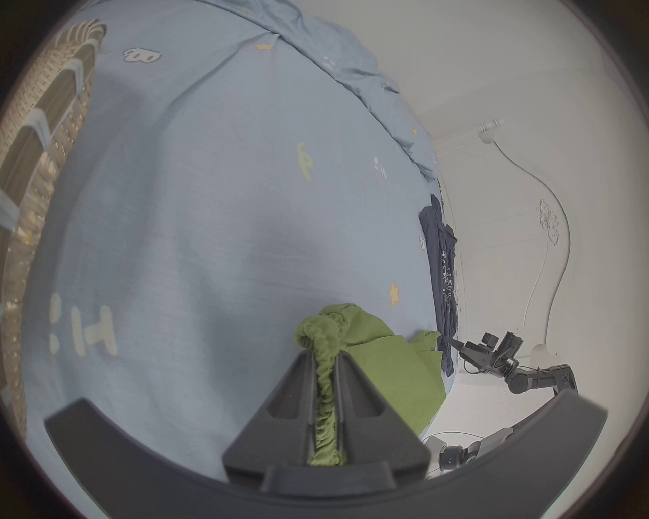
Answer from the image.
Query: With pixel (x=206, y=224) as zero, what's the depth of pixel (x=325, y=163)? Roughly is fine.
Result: Roughly 98 millimeters
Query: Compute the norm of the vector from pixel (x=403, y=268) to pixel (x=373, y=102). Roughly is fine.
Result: Roughly 437 millimeters
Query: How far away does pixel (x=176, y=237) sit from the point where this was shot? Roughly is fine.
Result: Roughly 88 millimeters
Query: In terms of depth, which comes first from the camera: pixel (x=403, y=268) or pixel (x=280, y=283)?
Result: Pixel (x=280, y=283)
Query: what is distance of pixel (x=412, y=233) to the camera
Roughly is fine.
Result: Roughly 377 millimeters
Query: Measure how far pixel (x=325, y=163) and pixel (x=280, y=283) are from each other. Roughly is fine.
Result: Roughly 157 millimeters
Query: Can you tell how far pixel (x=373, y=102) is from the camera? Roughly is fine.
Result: Roughly 357 millimeters
